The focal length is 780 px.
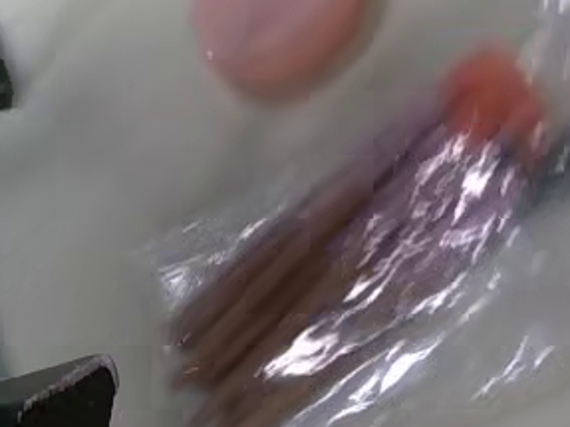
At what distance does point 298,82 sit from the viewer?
0.269 metres

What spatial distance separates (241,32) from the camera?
0.924 feet

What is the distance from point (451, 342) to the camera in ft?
0.639

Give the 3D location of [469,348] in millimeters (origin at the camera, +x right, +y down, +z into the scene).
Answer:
(46, 34, 191)

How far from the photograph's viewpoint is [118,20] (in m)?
0.366

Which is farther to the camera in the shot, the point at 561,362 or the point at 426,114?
the point at 426,114

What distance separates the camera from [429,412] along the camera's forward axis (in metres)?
0.189

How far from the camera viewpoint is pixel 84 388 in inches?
3.54

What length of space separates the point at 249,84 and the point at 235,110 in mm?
14

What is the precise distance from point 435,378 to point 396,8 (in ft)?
0.429

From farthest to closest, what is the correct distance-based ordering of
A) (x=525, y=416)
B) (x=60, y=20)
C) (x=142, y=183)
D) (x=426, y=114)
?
(x=60, y=20)
(x=142, y=183)
(x=426, y=114)
(x=525, y=416)

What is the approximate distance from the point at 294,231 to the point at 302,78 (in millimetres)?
60

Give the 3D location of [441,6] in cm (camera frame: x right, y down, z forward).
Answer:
(5.0, -6.5, 25.4)

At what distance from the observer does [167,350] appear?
0.246m

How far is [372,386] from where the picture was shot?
20.1 cm

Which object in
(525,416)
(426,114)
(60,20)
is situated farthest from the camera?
(60,20)

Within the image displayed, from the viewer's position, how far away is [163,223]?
11.04 inches

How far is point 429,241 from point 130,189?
13.5 centimetres

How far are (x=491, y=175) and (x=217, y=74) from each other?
0.129m

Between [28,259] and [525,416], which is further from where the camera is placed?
[28,259]

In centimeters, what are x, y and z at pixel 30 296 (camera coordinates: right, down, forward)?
(-9.9, 3.3, 30.6)

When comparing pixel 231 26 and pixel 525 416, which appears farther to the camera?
pixel 231 26

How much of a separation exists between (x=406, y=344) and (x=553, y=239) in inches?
1.79
